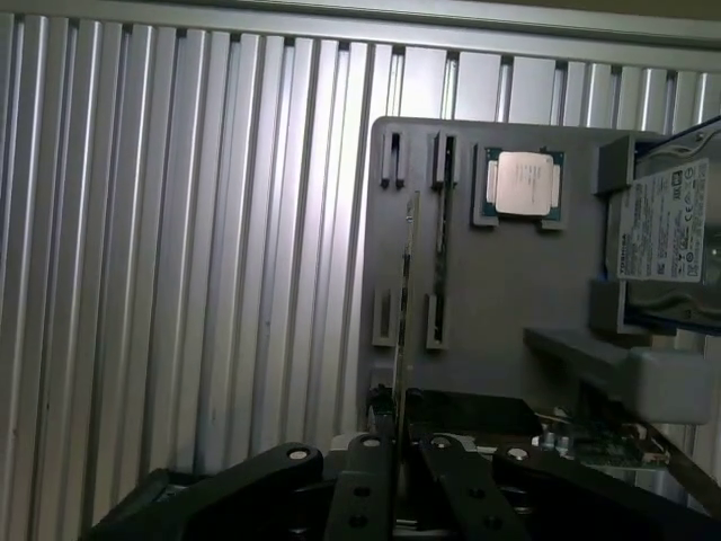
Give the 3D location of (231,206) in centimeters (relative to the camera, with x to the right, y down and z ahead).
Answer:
(-9.3, -5.0, 32.3)

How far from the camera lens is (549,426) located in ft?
0.851

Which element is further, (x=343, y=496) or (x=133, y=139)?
(x=133, y=139)

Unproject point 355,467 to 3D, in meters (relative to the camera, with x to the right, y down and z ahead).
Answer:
(-0.001, 0.041, 0.096)

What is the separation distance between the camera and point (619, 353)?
0.210 metres

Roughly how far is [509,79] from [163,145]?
0.844 ft

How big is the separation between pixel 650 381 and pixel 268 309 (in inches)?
9.27

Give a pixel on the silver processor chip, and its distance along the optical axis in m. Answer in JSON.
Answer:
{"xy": [523, 183], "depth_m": 0.295}

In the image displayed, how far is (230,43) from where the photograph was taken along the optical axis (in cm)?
32.6

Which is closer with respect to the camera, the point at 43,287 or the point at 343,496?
the point at 343,496

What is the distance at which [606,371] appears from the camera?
0.662 feet

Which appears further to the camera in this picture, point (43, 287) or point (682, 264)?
point (43, 287)

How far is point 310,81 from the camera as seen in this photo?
0.322 m

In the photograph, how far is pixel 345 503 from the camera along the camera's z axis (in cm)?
8.1

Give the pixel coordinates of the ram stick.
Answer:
[403, 293]

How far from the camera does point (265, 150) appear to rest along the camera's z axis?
32.3cm

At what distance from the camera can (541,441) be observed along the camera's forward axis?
24.7cm

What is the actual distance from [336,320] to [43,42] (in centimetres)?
29.7

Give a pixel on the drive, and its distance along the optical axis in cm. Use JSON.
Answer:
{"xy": [665, 225], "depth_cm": 24.0}

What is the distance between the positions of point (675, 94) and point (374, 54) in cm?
22.1
